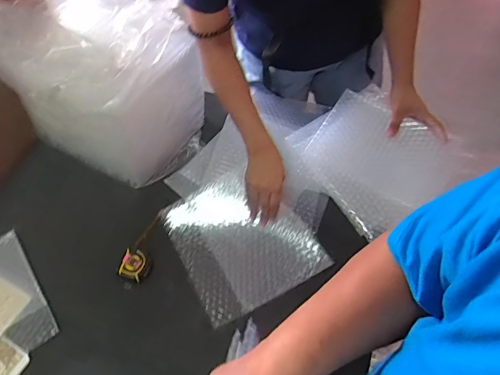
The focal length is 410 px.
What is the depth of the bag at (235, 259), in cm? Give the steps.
Edge pixels: (185, 269), (328, 198)
Actual span ≈ 29.4 cm
Span in pixels = sqrt((328 - 185)^2 + (269 - 198)^2) = 160 px
Distance from the camera = focal length * actual span / span in pixels = 410 * 29.4 / 160 = 75.3 cm
